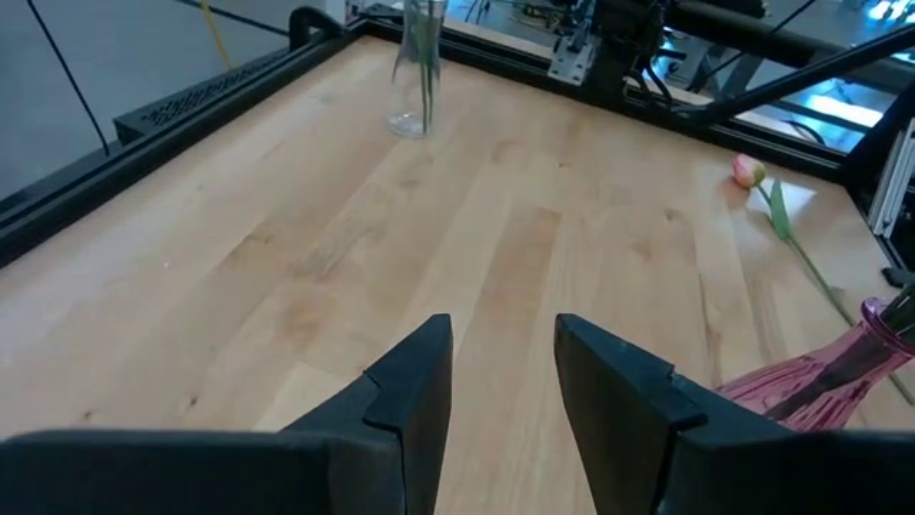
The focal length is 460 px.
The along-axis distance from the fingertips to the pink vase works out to 0.112 meters.
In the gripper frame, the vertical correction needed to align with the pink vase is 0.095 meters down.
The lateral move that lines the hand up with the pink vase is 0.175 meters to the right.
